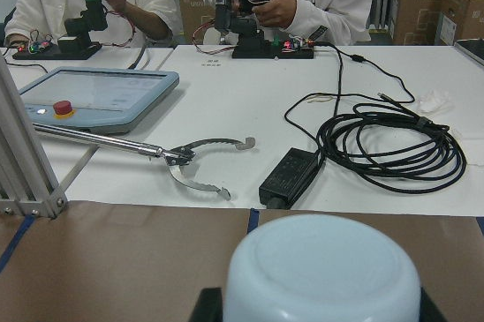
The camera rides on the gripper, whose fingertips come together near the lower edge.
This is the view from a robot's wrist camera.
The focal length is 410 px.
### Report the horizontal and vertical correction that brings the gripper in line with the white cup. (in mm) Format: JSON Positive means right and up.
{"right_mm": 1, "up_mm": 24}

